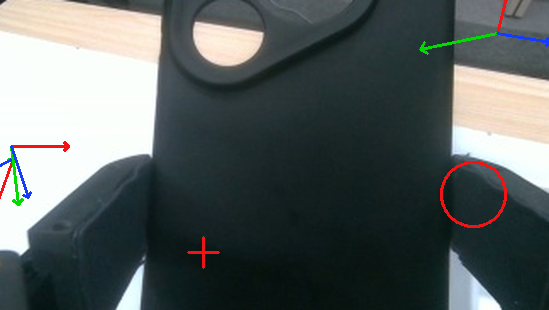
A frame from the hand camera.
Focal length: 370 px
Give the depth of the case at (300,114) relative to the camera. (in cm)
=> 8.7 centimetres
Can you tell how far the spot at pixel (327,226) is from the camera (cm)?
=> 8.7 centimetres
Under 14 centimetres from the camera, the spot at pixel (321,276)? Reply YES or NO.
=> YES
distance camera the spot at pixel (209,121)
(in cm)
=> 8.8 centimetres
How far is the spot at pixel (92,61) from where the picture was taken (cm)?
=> 36.9 centimetres
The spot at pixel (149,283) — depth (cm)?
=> 8.8 centimetres
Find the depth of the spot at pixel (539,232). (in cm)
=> 6.7 centimetres
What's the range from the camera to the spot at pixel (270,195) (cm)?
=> 8.7 centimetres
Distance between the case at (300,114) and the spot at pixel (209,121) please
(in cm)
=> 2.2 centimetres
